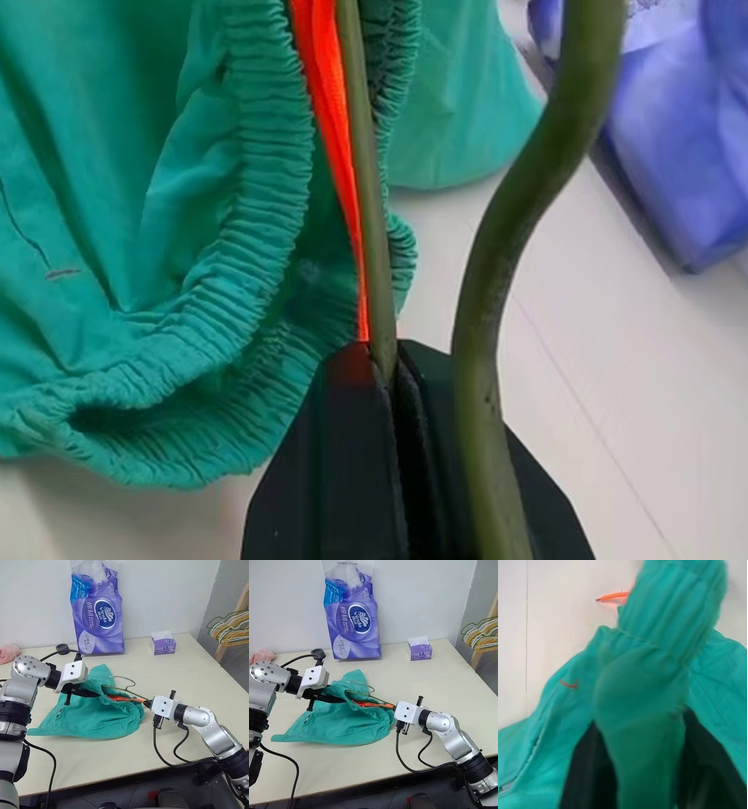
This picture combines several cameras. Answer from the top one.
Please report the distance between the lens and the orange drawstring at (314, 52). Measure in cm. 11.0
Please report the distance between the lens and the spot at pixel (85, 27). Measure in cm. 18.4
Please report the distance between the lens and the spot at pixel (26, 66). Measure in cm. 16.6
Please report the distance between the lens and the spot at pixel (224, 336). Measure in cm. 12.7
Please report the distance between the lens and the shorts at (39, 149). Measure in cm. 16.2
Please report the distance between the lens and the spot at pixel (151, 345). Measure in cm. 12.9
